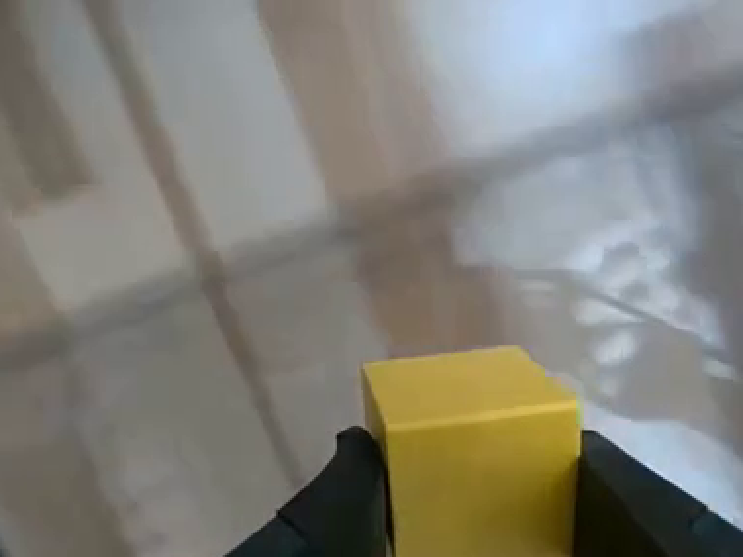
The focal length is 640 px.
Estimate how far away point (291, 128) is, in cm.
17.2
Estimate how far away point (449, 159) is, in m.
0.17
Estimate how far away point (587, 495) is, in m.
0.09
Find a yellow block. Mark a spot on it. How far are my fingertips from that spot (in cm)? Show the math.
Where the fingertips would meet: at (458, 463), depth: about 10.9 cm
Yellow block: at (473, 418), depth: about 8.9 cm
Forward = object depth - fingertip depth = 8.9 - 10.9 = -2.0 cm
Right of the fingertips: about 0.0 cm
Down from the fingertips: about -1.0 cm
Total distance = sqrt(forward^2 + right^2 + down^2) = sqrt((-2.0)^2 + 0.0^2 + (-1.0)^2) = 2.2 cm
